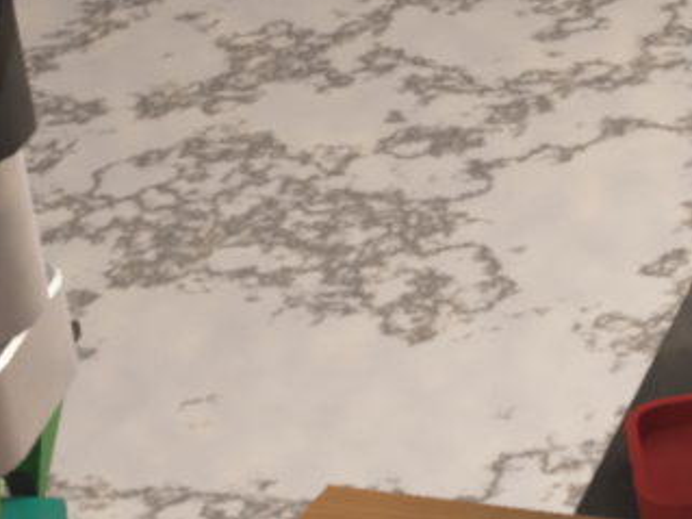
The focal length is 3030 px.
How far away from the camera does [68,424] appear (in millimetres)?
2701

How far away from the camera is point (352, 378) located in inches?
105.73

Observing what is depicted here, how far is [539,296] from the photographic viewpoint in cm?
276.5

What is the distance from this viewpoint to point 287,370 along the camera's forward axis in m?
2.72
